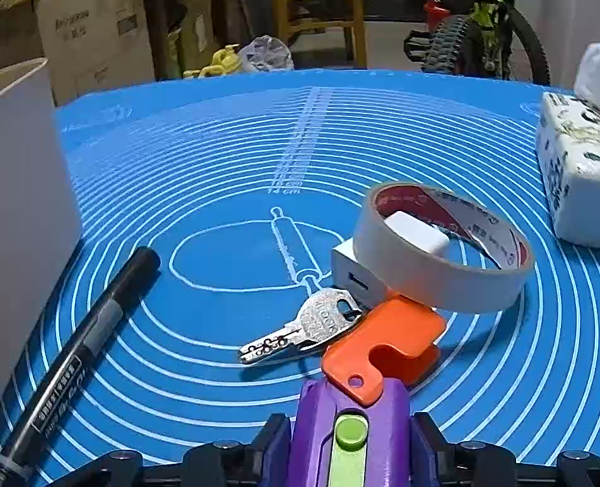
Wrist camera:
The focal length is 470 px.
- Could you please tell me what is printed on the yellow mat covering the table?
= The mat is actually blue, and it is printed with white rings and a rolling pin outline.
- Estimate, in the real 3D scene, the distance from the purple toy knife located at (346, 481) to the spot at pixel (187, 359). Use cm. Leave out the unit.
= 11.6
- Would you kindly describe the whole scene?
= A round table covered with a printed mat holds a marker, a key, a roll of tape, a white block-like item and an orange plastic piece next to a purple and green toy. A patterned tissue box sits at the right and a pale container stands at the left. Behind the table are cardboard boxes, part of a wooden chair and a bicycle.
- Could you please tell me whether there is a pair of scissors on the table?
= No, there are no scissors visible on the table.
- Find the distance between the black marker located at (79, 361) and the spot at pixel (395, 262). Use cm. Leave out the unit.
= 14.5
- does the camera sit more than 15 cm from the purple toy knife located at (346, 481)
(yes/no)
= No
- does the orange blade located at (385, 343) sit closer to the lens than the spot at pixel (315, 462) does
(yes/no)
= No
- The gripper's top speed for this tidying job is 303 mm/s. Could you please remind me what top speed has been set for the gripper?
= 303 mm/s
